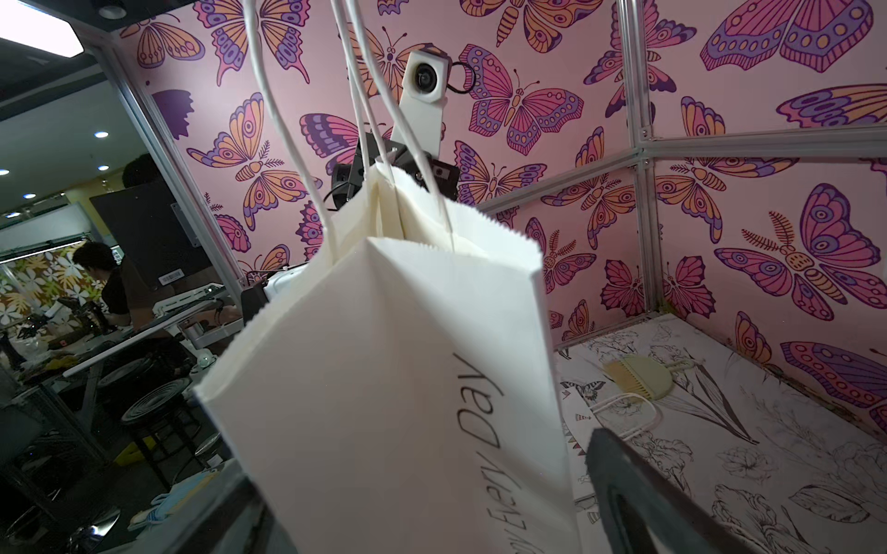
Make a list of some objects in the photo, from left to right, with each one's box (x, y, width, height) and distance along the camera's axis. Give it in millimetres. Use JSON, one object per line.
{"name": "black monitor", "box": [90, 180, 122, 110], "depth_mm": 746}
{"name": "black stool", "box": [121, 379, 86, 110], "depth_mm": 1615}

